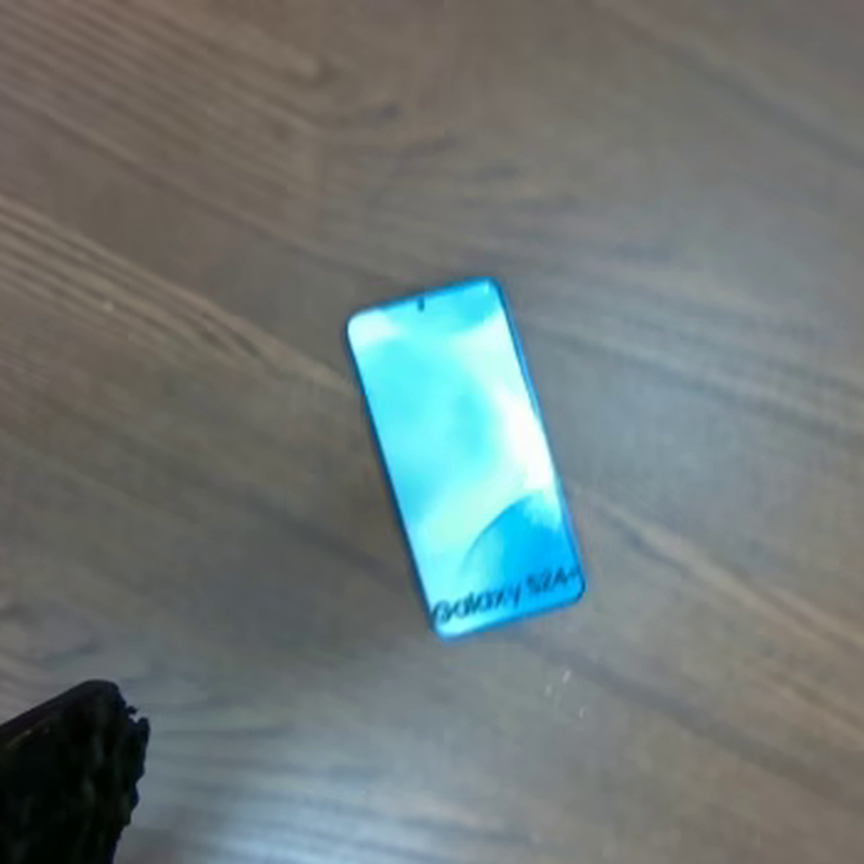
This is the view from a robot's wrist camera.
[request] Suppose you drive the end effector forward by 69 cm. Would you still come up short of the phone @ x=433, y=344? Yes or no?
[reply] no
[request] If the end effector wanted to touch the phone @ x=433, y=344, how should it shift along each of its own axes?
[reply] 1.7 in to the left / 1.9 in down / 11.1 in forward
